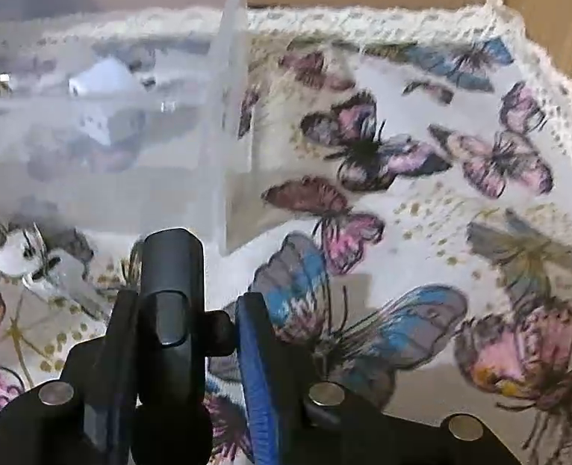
> Of the point at 526,81 and the point at 278,265, which lies nearer to the camera?
the point at 278,265
> what depth is the point at 51,431 at
Use m.
around 0.066 metres
> checking depth order, the point at 512,282 or the point at 565,69 nearer the camera?
the point at 512,282
> What depth does the camera see the point at 444,366 at? Use m.
around 0.141 metres
> How far does the camera sit from the point at 72,334? Use m.
around 0.159 metres
> need distance the point at 72,334 to the point at 565,69
Use m.
around 0.311 metres
